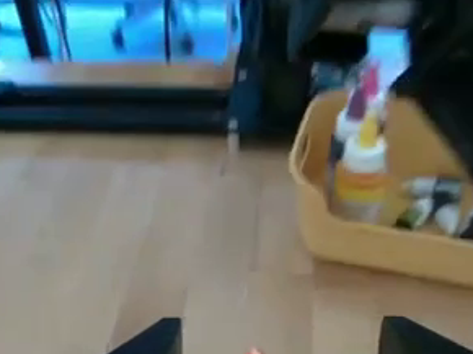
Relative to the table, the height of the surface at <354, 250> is 2.9cm.
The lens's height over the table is 30.2cm.
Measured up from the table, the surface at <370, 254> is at 2.8cm.
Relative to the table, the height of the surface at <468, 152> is 18.9cm.
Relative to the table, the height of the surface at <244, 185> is 0.0cm.
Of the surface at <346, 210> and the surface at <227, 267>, the surface at <346, 210> is higher.
